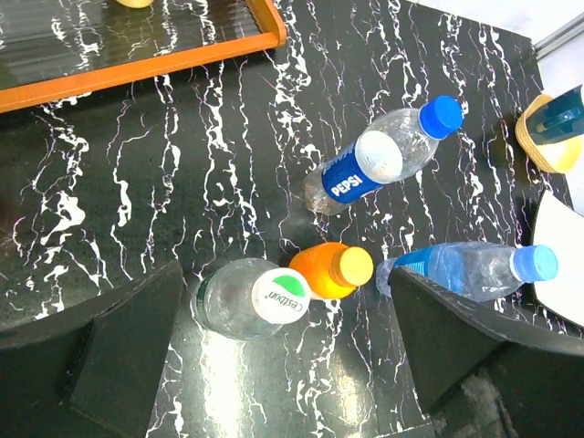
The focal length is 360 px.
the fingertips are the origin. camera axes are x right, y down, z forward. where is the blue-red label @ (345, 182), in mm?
(58, -61, 232)

